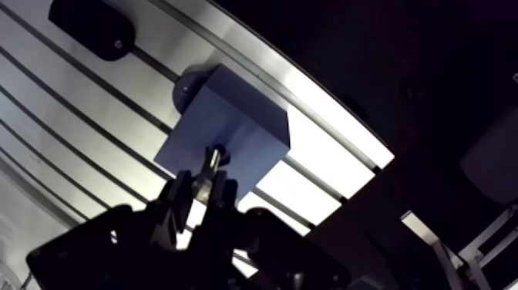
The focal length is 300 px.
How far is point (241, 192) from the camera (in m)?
0.224
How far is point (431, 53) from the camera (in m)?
1.040
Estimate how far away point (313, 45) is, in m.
1.089
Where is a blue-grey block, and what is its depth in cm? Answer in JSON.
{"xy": [233, 118], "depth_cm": 19.7}
